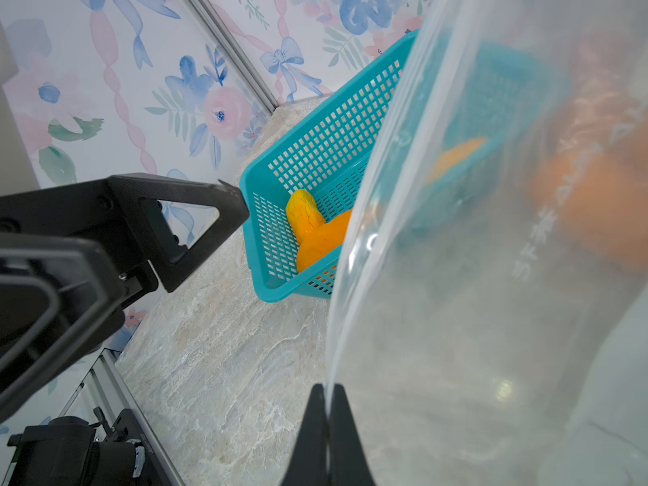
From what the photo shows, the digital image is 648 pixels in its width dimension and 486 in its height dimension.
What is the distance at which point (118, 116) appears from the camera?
0.59 meters

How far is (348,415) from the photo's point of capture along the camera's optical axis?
0.08 m

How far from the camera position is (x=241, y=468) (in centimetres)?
32.8

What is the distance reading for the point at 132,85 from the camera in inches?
23.40

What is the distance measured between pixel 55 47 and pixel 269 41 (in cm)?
40.3

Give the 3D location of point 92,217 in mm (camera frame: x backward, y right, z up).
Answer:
(-138, -114, 12)

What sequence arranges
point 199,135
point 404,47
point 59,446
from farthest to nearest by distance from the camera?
point 199,135 > point 404,47 > point 59,446

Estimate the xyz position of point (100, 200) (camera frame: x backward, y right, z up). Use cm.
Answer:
(-14.2, -11.4, 2.0)

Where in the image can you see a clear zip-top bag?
(507, 294)

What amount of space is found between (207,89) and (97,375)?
662 millimetres

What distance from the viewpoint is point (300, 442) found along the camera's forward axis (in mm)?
69

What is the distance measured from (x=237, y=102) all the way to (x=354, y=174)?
1.585 ft

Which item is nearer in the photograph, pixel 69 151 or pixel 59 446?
pixel 59 446

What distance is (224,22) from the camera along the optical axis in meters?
0.67

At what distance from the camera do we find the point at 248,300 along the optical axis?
18.25 inches

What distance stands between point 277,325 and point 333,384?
1.081ft

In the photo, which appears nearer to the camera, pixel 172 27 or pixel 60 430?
pixel 60 430

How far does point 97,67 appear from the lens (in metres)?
0.55
